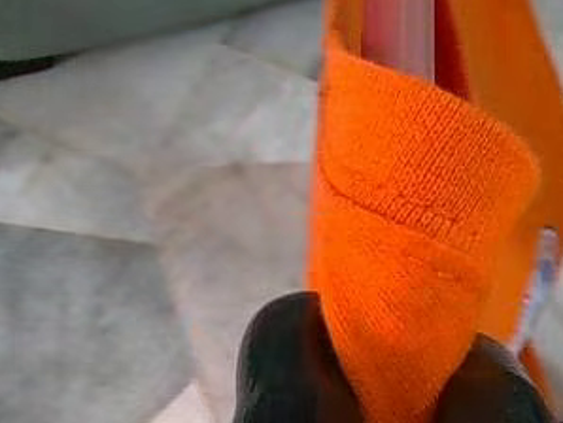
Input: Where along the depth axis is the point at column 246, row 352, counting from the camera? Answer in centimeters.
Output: In camera coordinates, the point at column 246, row 352 has a depth of 7.6 centimeters.
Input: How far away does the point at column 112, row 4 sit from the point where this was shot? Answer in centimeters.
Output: The point at column 112, row 4 is at a depth of 101.5 centimeters.
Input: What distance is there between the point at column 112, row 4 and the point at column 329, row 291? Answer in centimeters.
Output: A straight line from the point at column 112, row 4 to the point at column 329, row 291 would be 100.4 centimeters long.
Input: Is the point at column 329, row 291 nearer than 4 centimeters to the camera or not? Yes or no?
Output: No.
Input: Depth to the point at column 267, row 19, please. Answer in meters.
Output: The point at column 267, row 19 lies at roughly 1.107 meters from the camera.
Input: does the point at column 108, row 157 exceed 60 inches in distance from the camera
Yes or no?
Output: No.
